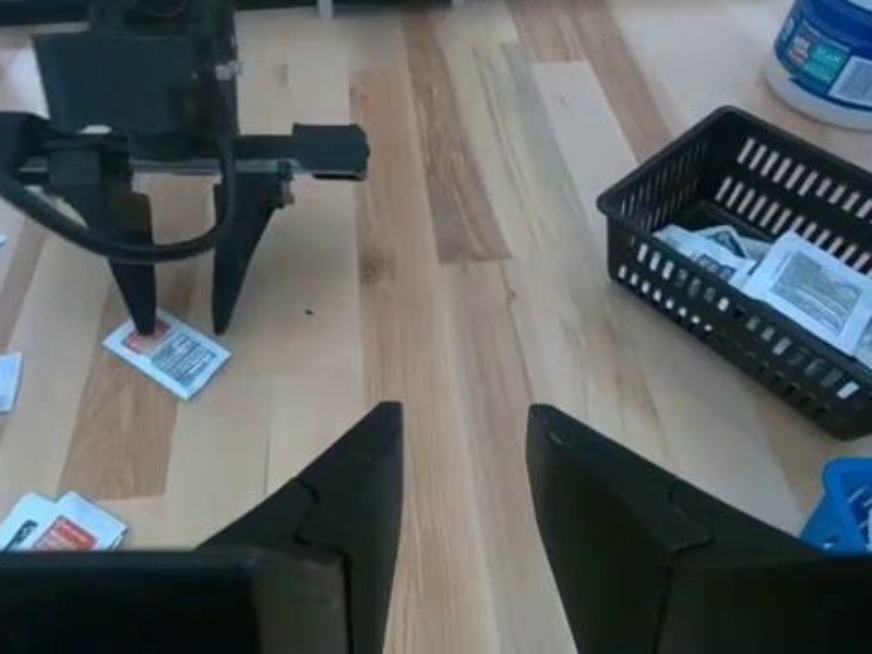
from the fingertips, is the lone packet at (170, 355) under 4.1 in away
No
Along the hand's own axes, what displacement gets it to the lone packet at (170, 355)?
5.0 in left, 2.4 in down and 6.6 in forward
